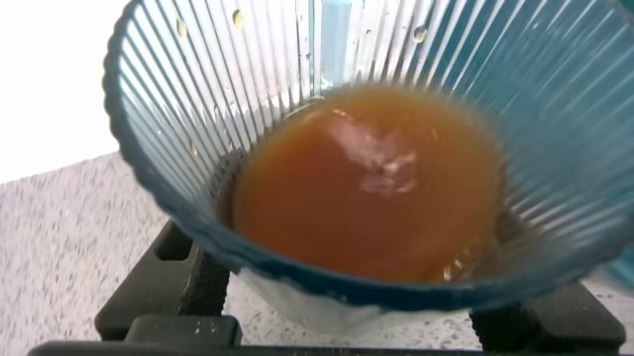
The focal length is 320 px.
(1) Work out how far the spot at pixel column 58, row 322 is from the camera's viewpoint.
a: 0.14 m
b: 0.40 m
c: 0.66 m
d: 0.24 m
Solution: d
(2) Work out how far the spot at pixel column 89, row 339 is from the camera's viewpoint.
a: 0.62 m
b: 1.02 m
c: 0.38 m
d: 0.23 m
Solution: d
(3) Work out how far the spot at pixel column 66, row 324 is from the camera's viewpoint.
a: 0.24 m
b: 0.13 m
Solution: a
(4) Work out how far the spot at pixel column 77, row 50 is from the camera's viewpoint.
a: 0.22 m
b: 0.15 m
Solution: a
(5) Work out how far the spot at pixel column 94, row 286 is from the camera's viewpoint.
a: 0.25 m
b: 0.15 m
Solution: a
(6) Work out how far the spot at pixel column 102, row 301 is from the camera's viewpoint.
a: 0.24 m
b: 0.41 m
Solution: a
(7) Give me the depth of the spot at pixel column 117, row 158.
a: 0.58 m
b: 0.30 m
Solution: b
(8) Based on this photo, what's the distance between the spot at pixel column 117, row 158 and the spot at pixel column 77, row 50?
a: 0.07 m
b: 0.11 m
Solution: b
